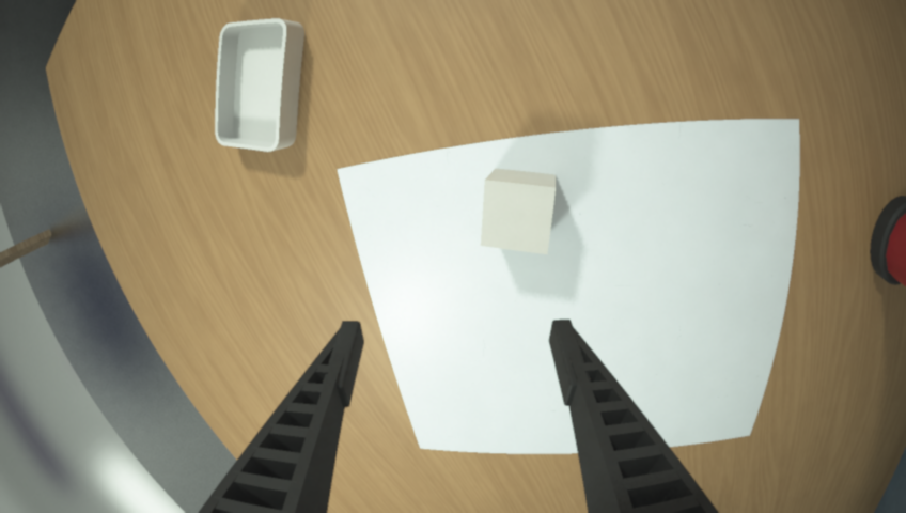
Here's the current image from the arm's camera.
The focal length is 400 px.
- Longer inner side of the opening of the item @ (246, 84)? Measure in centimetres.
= 11.6
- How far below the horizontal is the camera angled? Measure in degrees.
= 63
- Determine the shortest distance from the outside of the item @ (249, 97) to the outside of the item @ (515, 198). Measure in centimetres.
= 19.2
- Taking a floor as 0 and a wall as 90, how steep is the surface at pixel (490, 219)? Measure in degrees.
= 0
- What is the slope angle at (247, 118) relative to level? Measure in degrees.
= 0
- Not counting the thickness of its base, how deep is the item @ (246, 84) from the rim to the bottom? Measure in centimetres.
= 2.4
